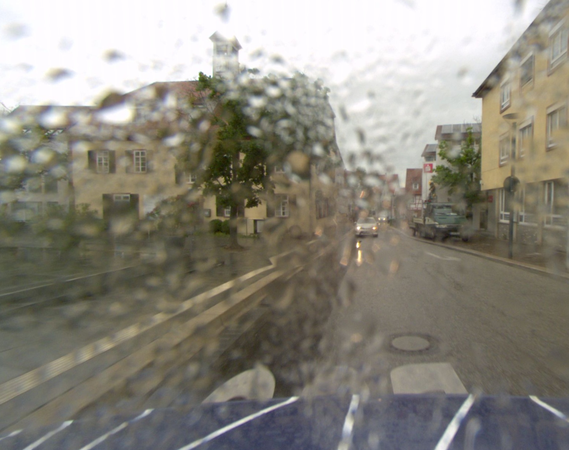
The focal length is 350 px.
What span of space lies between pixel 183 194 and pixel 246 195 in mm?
11879

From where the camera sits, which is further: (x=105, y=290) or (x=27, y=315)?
(x=105, y=290)

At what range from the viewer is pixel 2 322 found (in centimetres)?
586

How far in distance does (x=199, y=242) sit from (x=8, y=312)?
13.5 metres

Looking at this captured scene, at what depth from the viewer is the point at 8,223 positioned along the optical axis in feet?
51.1

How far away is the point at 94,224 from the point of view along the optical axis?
44.1 feet

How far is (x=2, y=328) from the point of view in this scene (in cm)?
579

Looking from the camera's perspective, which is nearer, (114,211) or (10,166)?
(114,211)

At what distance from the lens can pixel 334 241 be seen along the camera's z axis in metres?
21.4

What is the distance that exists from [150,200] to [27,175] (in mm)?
12761

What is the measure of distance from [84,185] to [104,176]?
1.58 metres

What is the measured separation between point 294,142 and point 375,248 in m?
7.15

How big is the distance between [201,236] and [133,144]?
8408 millimetres

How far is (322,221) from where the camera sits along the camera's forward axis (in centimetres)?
2528

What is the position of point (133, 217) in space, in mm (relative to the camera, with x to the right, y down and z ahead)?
(-9931, -525, 26371)

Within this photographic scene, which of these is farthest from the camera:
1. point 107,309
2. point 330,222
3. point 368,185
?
point 368,185

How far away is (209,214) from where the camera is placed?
24.7 m

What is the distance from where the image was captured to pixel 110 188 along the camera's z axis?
87.9 ft

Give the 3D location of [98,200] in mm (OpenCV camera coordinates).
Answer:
(-12384, -1707, 27130)

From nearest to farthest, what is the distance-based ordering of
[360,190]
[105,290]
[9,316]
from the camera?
[9,316] → [105,290] → [360,190]

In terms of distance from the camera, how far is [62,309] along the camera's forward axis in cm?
671

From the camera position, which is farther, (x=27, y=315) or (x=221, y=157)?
(x=221, y=157)

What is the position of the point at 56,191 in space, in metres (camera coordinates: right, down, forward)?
(-27.96, -4.23, 51.08)
